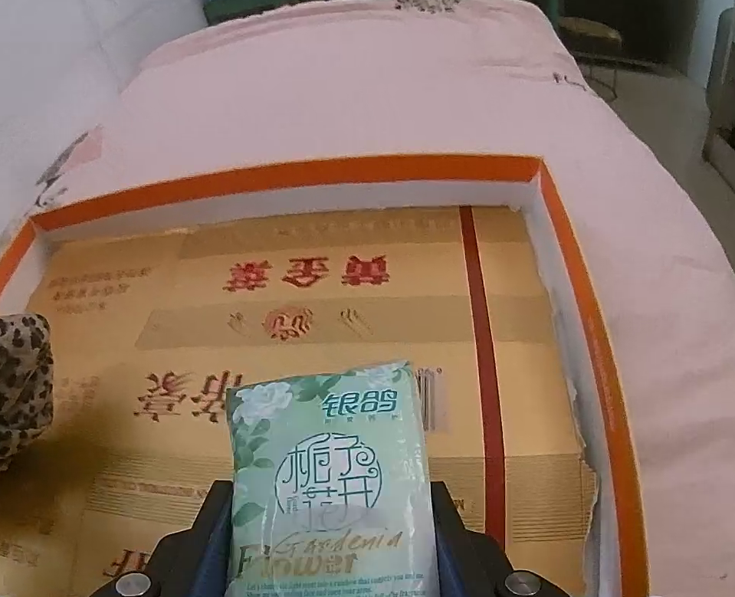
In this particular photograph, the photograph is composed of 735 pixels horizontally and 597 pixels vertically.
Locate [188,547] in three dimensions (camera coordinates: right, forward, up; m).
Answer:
(-0.036, 0.080, -0.049)

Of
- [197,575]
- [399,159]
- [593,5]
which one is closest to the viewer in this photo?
[197,575]

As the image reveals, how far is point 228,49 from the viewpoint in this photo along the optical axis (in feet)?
1.668

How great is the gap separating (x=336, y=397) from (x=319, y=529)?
3.4cm

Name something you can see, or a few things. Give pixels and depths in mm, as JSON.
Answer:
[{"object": "box", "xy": [563, 230], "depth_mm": 184}, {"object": "pale green tissue pack", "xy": [329, 498], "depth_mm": 98}]

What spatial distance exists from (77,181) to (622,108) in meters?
1.774

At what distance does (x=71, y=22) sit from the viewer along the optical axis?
1.458 ft

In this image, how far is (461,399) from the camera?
15.9cm

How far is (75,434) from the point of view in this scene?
166 mm

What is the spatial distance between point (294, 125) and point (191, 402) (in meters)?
0.234

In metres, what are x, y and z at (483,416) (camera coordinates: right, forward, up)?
(0.040, 0.155, -0.039)

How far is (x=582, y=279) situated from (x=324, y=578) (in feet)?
0.444

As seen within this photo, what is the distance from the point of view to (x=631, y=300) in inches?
7.56

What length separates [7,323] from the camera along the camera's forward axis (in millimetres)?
133

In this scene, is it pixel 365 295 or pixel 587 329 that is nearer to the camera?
pixel 587 329

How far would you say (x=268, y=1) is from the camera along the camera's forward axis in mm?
920

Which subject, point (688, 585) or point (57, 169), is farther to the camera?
point (57, 169)

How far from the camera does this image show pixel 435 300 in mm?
195
